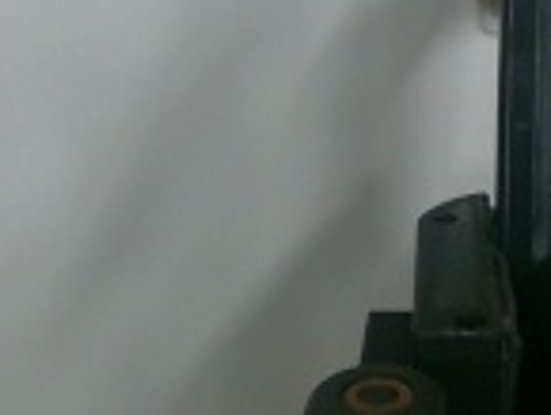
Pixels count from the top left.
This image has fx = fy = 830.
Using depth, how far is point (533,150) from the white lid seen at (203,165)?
107mm.
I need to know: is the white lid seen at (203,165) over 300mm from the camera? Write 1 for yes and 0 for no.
0
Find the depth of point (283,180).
186mm.
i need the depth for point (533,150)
92mm.
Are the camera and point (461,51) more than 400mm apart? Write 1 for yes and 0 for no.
0
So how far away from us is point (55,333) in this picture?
200mm.
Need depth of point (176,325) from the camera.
193mm.
